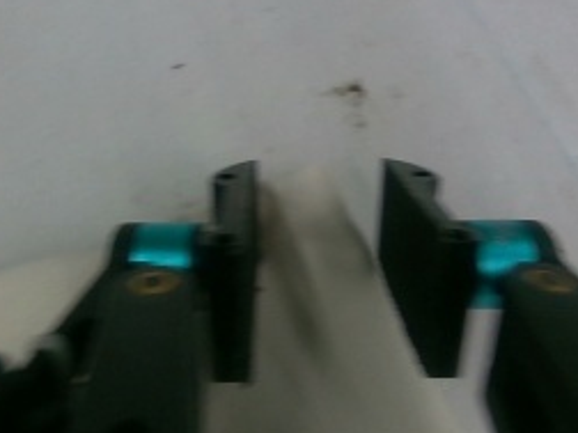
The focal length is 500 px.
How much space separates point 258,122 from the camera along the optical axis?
12.0cm

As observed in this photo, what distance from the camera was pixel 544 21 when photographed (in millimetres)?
132

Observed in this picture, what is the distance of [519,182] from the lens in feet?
0.392

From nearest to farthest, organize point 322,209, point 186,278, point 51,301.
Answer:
1. point 186,278
2. point 51,301
3. point 322,209

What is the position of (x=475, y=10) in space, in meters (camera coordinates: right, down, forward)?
(0.049, -0.054, 0.132)

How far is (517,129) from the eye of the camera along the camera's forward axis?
0.404ft

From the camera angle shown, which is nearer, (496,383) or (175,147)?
(496,383)

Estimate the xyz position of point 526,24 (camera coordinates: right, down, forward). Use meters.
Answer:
(0.062, -0.051, 0.132)

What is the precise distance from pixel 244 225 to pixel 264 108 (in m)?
0.051

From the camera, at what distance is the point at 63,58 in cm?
12.2

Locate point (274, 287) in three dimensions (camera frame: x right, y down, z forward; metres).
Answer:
(-0.003, 0.015, 0.108)

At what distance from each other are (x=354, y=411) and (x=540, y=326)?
0.051 m

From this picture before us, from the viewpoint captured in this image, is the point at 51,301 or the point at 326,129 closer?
the point at 51,301

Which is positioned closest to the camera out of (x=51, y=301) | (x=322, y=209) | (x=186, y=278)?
(x=186, y=278)

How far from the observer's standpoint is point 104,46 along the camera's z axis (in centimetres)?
12.3

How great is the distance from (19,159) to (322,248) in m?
0.073

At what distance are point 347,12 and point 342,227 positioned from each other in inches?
2.29

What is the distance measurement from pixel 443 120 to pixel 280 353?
0.223ft

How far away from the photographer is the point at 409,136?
121 mm

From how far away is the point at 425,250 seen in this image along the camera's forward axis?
80 millimetres

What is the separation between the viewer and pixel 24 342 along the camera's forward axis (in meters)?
0.088

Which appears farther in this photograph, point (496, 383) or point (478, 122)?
point (478, 122)
